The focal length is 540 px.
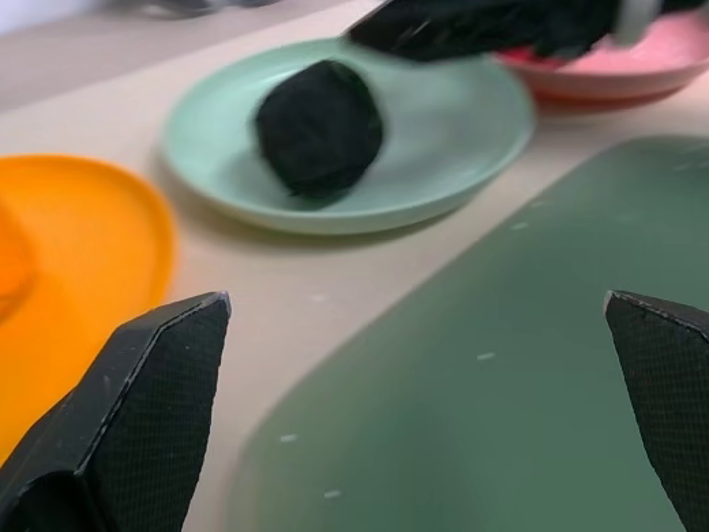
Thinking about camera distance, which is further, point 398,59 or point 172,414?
point 398,59

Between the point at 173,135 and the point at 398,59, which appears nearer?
the point at 398,59

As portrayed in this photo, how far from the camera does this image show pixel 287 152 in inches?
9.46

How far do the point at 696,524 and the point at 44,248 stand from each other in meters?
0.256

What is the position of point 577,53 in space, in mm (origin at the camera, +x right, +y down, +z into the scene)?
(91, -86, 214)

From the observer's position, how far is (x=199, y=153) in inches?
11.17

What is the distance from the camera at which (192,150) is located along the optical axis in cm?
28.4

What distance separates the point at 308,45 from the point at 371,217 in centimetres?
17.2

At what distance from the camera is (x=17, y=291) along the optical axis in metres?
0.213

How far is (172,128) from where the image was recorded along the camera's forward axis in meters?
0.285

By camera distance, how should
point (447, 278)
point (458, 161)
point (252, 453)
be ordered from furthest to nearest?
point (458, 161) > point (447, 278) > point (252, 453)

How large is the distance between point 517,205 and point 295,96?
0.372ft

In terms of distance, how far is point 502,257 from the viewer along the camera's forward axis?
222 mm

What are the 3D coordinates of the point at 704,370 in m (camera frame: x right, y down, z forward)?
(0.047, 0.014, 0.071)

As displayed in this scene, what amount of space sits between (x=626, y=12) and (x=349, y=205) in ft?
0.446

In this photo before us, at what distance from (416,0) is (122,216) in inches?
6.25

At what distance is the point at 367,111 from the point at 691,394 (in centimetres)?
19.4

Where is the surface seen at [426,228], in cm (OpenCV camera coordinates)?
(3.3, -1.7, 24.3)

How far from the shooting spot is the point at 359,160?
0.243 m

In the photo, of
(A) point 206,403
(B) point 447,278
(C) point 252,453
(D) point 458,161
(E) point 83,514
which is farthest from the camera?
(D) point 458,161

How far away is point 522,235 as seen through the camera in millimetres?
231

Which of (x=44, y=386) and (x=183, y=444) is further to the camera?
(x=44, y=386)

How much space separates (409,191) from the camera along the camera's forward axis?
0.841ft
